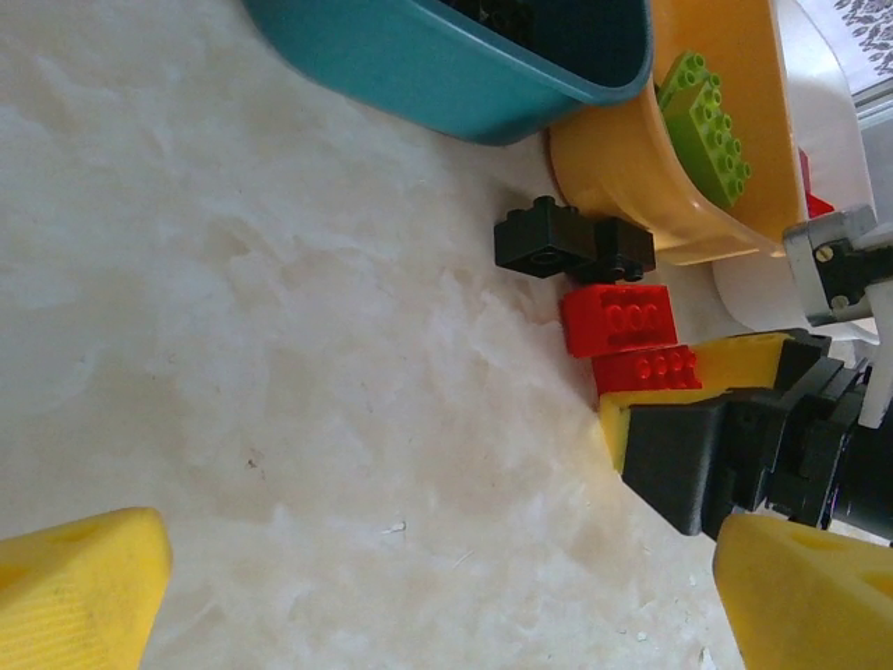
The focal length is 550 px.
Question: In the photo, is the dark teal tub @ [413, 59] right or left of the red lego @ [609, 320]?
Answer: left

Question: If the robot picked up the dark teal tub @ [413, 59], would it need to carry it left or right to reach the orange-yellow tub @ [616, 164]?
Answer: right

Question: If you start at the red lego @ [609, 320] and move toward the orange-yellow tub @ [616, 164] in the picture, do you go down or up?
Answer: up

Question: When the dark teal tub @ [413, 59] is moved to the red lego @ [609, 320], is the motion up or down in the image?
Answer: down

